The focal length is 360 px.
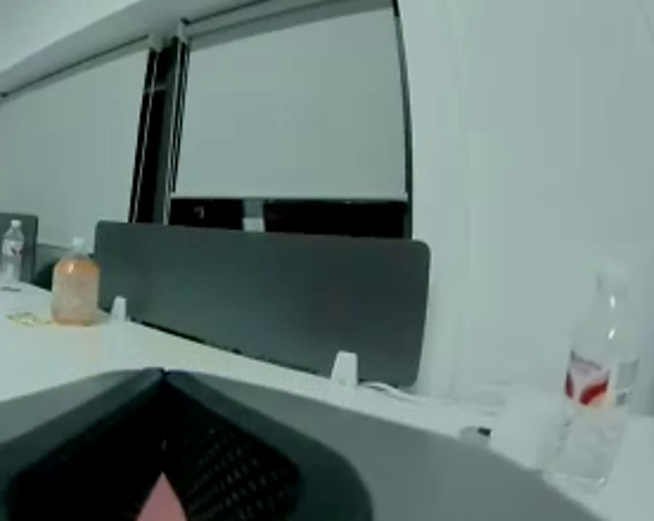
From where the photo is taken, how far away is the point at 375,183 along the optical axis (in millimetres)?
909

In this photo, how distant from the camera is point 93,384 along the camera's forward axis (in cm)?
8.2

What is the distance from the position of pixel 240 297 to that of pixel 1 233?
1071mm

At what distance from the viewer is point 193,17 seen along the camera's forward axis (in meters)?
0.99

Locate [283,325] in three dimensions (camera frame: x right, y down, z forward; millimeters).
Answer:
(-76, 121, 679)

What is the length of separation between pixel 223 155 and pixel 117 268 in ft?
1.52

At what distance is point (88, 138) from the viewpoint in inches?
43.23

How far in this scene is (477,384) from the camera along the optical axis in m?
0.67

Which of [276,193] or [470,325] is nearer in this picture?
[470,325]

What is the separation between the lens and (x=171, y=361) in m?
0.62

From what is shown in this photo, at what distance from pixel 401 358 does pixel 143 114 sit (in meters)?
1.06

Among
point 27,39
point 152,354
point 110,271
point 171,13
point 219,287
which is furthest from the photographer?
point 27,39

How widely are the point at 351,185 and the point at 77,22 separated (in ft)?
4.04

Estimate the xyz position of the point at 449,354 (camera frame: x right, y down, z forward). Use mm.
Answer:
(220, 165, 683)

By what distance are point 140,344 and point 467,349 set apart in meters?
0.61

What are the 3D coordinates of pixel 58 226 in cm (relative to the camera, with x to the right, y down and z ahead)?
(-103.6, -10.6, 113.0)

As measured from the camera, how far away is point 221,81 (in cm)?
100.9

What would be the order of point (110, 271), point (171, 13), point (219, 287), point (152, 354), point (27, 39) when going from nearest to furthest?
point (152, 354)
point (219, 287)
point (110, 271)
point (171, 13)
point (27, 39)

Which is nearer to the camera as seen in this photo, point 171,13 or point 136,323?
point 136,323

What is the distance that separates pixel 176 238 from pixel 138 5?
33.70 inches

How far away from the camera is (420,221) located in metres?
0.69

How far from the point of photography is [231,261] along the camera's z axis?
2.312 ft

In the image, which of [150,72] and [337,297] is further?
[150,72]
